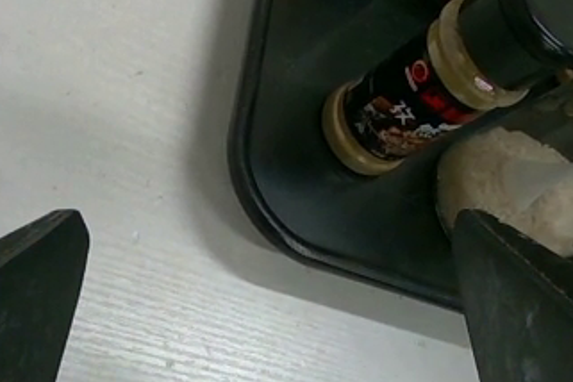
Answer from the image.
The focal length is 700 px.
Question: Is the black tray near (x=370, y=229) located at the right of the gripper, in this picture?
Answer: Yes.

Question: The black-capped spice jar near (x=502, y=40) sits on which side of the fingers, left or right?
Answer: Right.

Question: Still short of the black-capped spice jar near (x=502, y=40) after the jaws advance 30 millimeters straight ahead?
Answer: Yes.

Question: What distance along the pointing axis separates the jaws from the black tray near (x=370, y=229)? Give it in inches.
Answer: ~2.8 inches.

